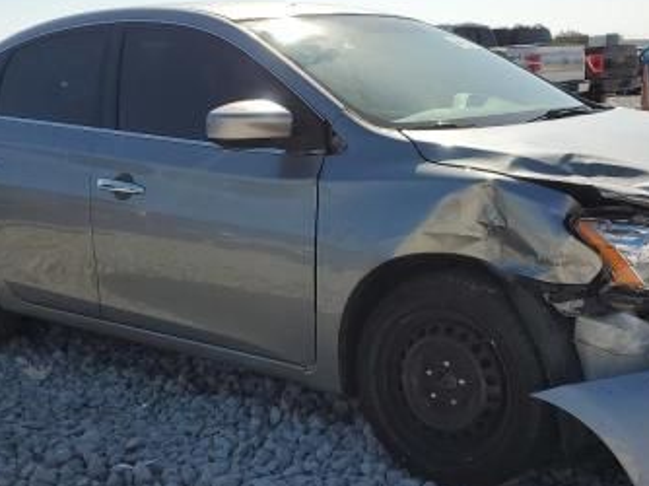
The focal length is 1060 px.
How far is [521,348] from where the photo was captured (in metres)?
3.32

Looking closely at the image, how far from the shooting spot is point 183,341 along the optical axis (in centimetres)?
445

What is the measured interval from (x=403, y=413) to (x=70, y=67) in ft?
8.14

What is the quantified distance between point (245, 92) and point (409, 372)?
137 centimetres

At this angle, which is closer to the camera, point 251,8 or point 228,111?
point 228,111

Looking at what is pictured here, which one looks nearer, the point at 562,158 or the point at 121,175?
the point at 562,158

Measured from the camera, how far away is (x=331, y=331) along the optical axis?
3.88 m

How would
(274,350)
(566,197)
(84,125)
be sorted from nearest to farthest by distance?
(566,197) → (274,350) → (84,125)

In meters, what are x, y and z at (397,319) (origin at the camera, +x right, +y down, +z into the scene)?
(0.25, 0.27, 3.64)

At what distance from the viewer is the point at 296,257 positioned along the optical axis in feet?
12.9

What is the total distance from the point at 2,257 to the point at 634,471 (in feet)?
11.2

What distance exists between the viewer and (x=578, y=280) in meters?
3.22

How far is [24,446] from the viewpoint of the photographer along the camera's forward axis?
4.33m

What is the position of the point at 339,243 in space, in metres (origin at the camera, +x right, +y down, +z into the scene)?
(0.05, 0.00, 3.79)

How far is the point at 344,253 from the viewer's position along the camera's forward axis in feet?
12.4

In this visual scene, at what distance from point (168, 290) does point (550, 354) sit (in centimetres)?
179

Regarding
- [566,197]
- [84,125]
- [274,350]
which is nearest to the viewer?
[566,197]

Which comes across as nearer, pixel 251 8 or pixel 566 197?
pixel 566 197

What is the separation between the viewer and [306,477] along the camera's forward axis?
384cm

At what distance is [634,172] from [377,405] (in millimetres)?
1199

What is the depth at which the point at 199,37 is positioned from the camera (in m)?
4.54

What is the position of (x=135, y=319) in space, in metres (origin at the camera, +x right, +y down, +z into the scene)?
(-0.83, 0.34, 4.65)

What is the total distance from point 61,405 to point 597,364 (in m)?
2.59
